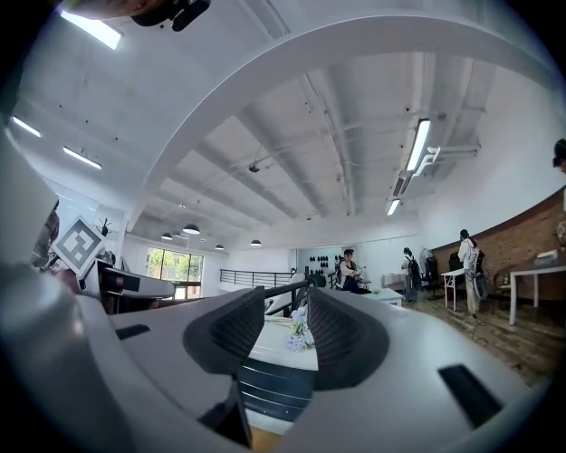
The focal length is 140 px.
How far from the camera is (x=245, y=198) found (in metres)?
4.99

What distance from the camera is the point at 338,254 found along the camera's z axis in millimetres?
6294

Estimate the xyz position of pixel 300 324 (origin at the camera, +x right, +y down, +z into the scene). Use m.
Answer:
(0.038, 0.225, 0.273)

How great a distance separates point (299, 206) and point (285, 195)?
102.6 centimetres

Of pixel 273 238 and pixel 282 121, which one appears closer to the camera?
pixel 282 121

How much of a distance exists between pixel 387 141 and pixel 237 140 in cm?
309.9

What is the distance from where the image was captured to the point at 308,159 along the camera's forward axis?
2.98m

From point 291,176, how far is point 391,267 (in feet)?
16.31

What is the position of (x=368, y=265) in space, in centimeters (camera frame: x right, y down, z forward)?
(337.7, 156.2, 481.1)

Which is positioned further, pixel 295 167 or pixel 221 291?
pixel 221 291

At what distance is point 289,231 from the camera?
6.79m

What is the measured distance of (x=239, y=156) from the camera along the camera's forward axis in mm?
3006

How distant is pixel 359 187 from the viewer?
3.73 meters

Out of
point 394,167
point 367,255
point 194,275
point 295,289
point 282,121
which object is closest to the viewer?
point 295,289

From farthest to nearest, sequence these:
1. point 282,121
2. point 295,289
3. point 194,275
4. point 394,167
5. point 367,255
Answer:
point 194,275
point 367,255
point 394,167
point 282,121
point 295,289

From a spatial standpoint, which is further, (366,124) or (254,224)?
(254,224)

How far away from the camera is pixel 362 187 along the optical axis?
3693 mm

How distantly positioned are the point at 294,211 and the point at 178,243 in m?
6.38

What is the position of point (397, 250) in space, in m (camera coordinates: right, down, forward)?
(4.357, 0.960, 4.271)

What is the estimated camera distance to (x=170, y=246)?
6.04 meters

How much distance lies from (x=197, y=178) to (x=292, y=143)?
308.6 centimetres

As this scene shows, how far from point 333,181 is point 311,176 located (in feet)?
2.27

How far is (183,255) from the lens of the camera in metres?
6.66
